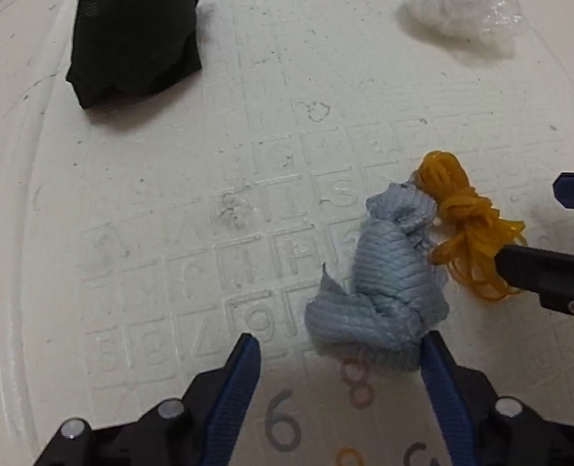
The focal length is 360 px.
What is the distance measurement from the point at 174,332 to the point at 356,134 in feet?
0.411

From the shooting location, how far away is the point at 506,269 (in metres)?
0.107

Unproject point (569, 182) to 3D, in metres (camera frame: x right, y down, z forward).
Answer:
(0.126, -0.026, 0.121)

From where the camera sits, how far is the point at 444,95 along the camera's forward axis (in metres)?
0.179

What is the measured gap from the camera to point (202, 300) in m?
0.143

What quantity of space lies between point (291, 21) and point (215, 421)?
23.0cm

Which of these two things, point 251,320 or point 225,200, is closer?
point 251,320

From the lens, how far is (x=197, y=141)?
172 mm

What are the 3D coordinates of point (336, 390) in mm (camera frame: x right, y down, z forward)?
(18, 62, 127)

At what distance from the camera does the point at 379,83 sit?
18.3cm

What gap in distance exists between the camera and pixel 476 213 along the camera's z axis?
13.1cm

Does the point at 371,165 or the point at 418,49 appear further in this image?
the point at 418,49

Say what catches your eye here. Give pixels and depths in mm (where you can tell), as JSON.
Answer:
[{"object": "crumpled clear plastic bag", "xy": [459, 0]}, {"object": "cream foam play mat", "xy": [50, 236], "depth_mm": 157}, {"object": "blue-grey rag", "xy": [384, 282], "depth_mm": 115}]

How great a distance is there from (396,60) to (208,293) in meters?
0.170

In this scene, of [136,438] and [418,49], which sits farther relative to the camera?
[418,49]

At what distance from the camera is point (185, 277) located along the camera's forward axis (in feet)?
0.481

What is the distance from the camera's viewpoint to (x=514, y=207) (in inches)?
5.95

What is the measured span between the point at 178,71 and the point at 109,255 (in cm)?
10.8
